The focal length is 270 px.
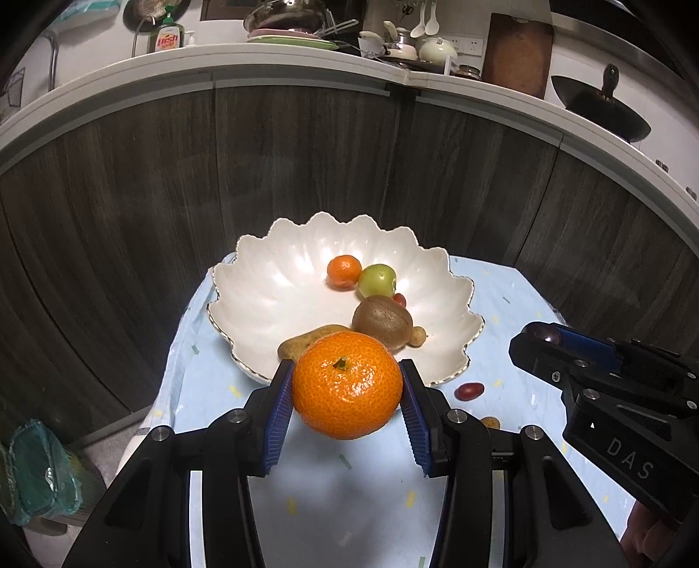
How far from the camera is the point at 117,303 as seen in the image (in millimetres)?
357

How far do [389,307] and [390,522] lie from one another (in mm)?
200

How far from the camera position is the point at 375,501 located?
0.561 feet

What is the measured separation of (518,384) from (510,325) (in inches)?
4.13

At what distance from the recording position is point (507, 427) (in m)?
0.224

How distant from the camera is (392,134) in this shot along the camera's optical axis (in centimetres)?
57.1

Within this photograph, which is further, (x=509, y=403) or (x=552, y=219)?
(x=552, y=219)

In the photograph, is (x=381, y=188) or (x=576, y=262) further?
(x=381, y=188)

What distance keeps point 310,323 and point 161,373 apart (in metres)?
0.469

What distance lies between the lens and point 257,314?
0.943 ft

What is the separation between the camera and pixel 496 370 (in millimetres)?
280

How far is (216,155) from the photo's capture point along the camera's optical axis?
355 mm

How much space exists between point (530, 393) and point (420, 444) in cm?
27.6

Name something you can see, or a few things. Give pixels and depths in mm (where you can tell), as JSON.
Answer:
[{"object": "small tan fruit", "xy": [489, 422]}, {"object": "oblong red fruit", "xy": [469, 391], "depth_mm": 245}]

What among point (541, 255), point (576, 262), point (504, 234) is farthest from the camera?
point (504, 234)

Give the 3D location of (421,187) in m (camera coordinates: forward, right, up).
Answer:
(0.595, 0.183, 0.265)

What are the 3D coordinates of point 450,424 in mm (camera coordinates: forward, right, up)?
(72, 32, -39)

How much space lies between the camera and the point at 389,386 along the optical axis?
96 mm
